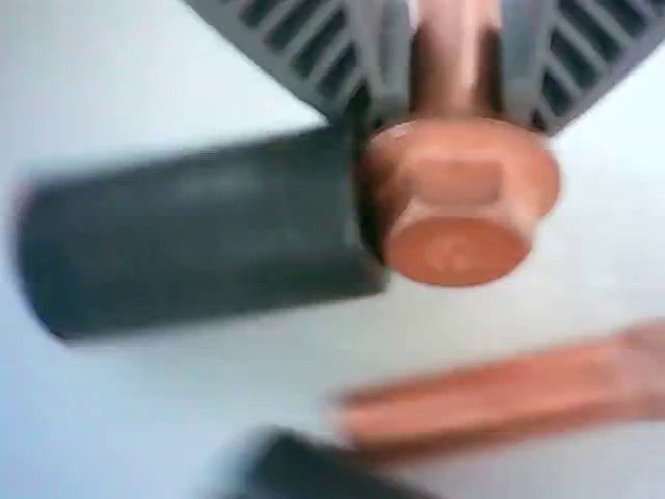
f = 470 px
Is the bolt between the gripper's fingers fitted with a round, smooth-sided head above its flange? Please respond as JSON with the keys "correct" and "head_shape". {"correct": false, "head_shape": "hexagonal"}
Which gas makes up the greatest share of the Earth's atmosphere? Nitrogen
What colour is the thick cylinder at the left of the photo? The cylinder is a very dark grey, close to black.
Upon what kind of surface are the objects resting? A plain, pale surface
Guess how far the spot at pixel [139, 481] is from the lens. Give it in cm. 18.8 centimetres
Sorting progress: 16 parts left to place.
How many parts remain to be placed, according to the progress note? There are 16 parts left to place.
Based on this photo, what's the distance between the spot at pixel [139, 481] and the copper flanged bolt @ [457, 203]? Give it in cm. 17.8 centimetres
